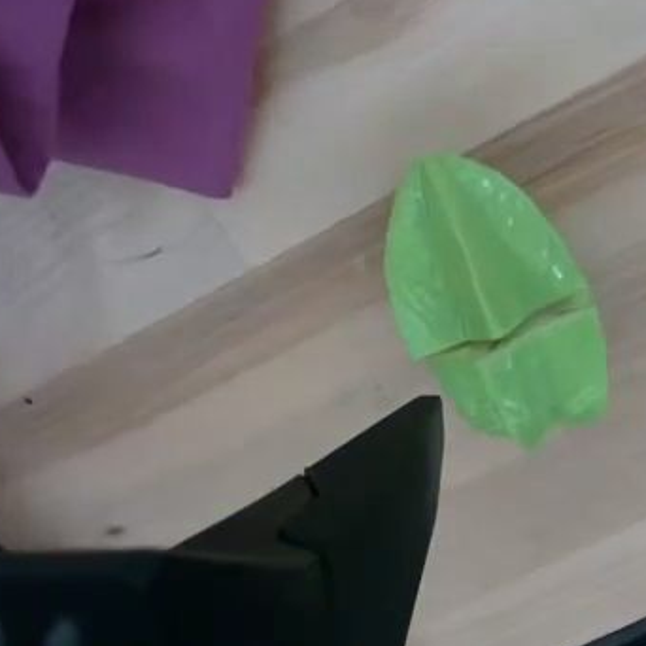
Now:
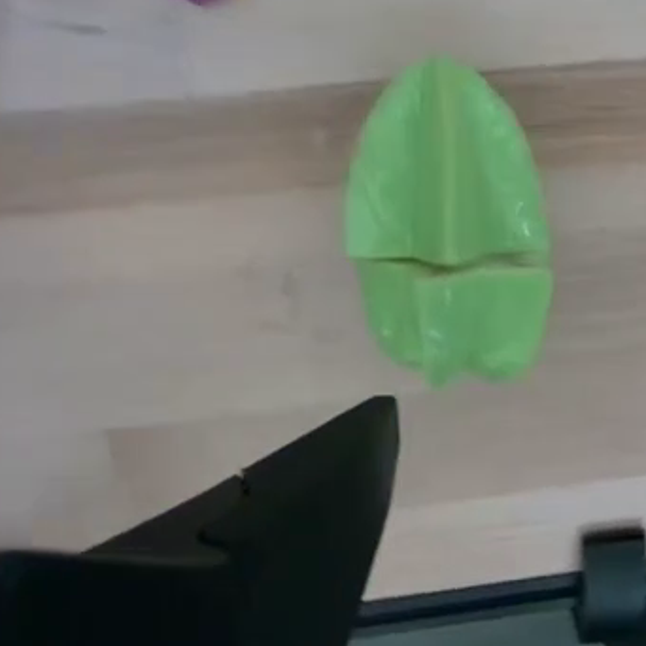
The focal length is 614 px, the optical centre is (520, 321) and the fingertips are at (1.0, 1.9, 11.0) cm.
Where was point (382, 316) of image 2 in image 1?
[463, 400]
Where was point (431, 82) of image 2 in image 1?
[427, 182]
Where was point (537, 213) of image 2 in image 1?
[563, 256]
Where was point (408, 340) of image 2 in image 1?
[491, 416]
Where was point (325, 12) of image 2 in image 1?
[325, 156]
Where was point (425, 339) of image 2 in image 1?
[503, 410]
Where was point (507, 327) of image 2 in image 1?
[575, 373]
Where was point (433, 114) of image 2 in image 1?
[437, 208]
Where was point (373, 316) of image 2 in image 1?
[456, 402]
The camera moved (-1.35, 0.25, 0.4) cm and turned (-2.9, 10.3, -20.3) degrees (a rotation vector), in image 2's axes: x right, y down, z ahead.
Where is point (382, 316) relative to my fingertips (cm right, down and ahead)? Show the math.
Match in image 1: (463, 400)
Lens distortion: small
Corrected for the turn = (463, 400) rotated by (2.9, -10.3, 20.3) degrees = (332, 326)
Shift in x = 332 - 382 = -50 px
Pixels from centre = 332 - 520 = -188 px
Depth = (focal length · move right - pixels from centre · move ahead) / shift = (614 · (-1.35) - (-188) · 0.4) / (-50) = (-828.9 - (-75.2)) / (-50) = -753.7 / (-50) = 15.1 cm
Right of the camera = (x - centre x) · depth / focal length = (382 - 520) · 15.1 / 614 = -3.4 cm
Down from the camera = (y - centre y) · depth / focal length = (316 - 321) · 15.1 / 614 = -0.1 cm
From the fingertips = (right, down, depth) - fingertips = (-3.4, -0.1, 15.1) - (1.0, 1.9, 11.0) = (-4.4, -2.0, 4.1) cm
Would closing now pinch that exact spot? no
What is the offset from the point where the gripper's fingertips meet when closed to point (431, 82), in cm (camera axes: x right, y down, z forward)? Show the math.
Match in image 1: (427, 182)
Lens distortion: small
Corrected for the turn = (427, 182) rotated by (2.9, -10.3, 20.3) degrees = (374, 99)
Shift in x = 374 - 431 = -57 px
Pixels from centre = 374 - 520 = -146 px
Depth = (focal length · move right - pixels from centre · move ahead) / shift = (614 · (-1.35) - (-146) · 0.4) / (-57) = (-828.9 - (-58.4)) / (-57) = -770.5 / (-57) = 13.5 cm
Right of the camera = (x - centre x) · depth / focal length = (431 - 520) · 13.5 / 614 = -2.0 cm
Down from the camera = (y - centre y) · depth / focal length = (82 - 321) · 13.5 / 614 = -5.3 cm
From the fingertips = (right, down, depth) - fingertips = (-2.0, -5.3, 13.5) - (1.0, 1.9, 11.0) = (-3.0, -7.2, 2.5) cm
Would closing now pinch that exact spot? no
